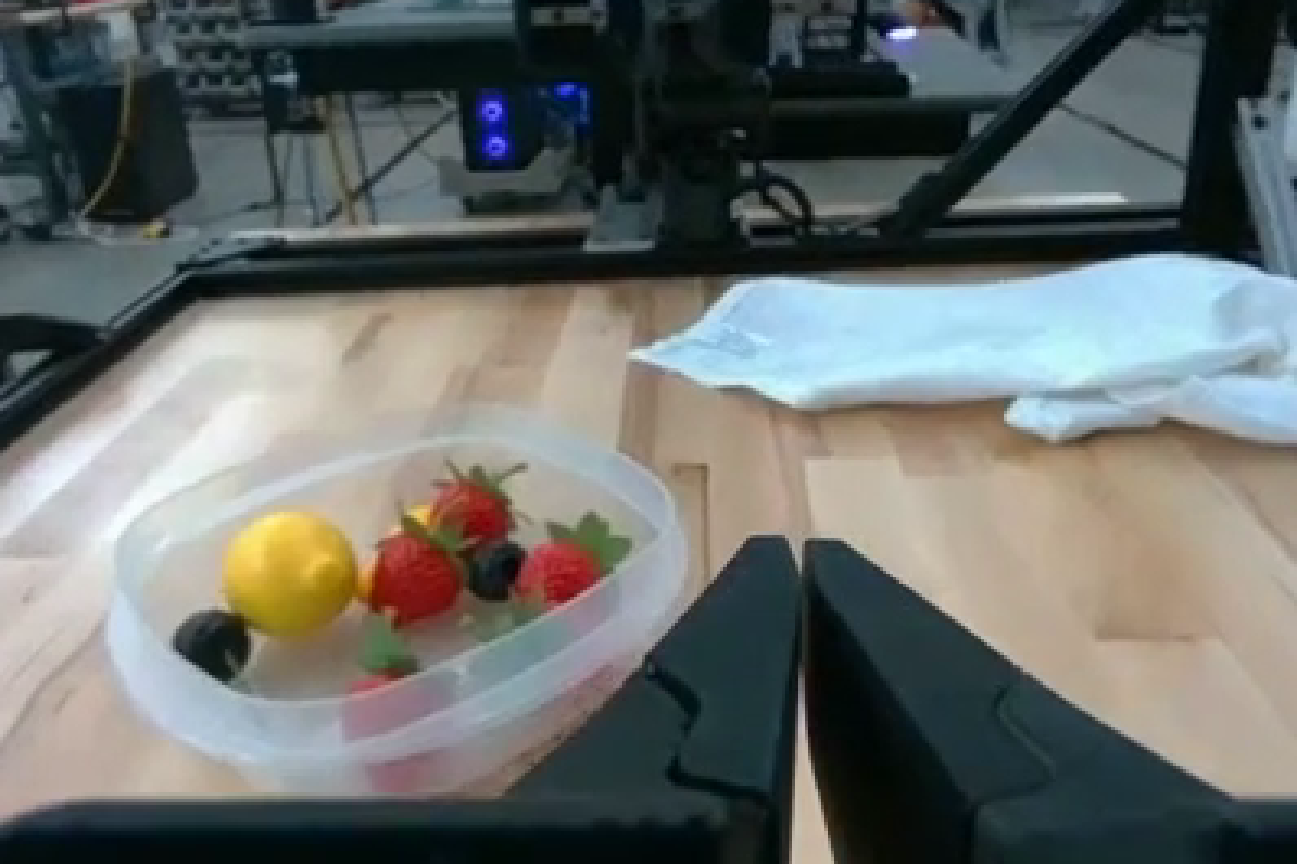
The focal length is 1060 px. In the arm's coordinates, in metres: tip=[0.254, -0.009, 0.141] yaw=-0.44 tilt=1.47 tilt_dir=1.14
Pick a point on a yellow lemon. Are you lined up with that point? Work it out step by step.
Yellow lemon: pixel (288, 572)
Going straight down, the gripper lands: below the image
Error right in the image ≈ -0.159 m
Error up in the image ≈ 0.206 m
Image right, in the arm's axes = (cos(yaw), sin(yaw)) = (cos(-0.44), sin(-0.44)) = (0.905, -0.426)
Image up, in the arm's axes = (-sin(yaw), cos(yaw)) = (0.426, 0.905)
Move = error right * image right + error up * image up = -0.159 * (0.905, -0.426) + 0.206 * (0.426, 0.905) = (-0.056, 0.254) m
New position = tip + move = (0.254, -0.009) + (-0.056, 0.254) = (0.198, 0.245) m
Distance to move = sqrt((-0.056)^2 + 0.254^2) = 0.260 m
Lined up (within 0.02 m)? 0.260 >= 0.02, so no
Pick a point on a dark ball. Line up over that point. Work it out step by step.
Dark ball: pixel (210, 637)
Going straight down, the gripper lands: below the image
Error right in the image ≈ -0.183 m
Error up in the image ≈ 0.191 m
Image right, in the arm's axes = (cos(yaw), sin(yaw)) = (cos(-0.44), sin(-0.44)) = (0.905, -0.426)
Image up, in the arm's axes = (-sin(yaw), cos(yaw)) = (0.426, 0.905)
Move = error right * image right + error up * image up = -0.183 * (0.905, -0.426) + 0.191 * (0.426, 0.905) = (-0.084, 0.251) m
New position = tip + move = (0.254, -0.009) + (-0.084, 0.251) = (0.170, 0.242) m
Distance to move = sqrt((-0.084)^2 + 0.251^2) = 0.265 m
Lined up before the move (within 0.02 m)? 0.265 >= 0.02, so no
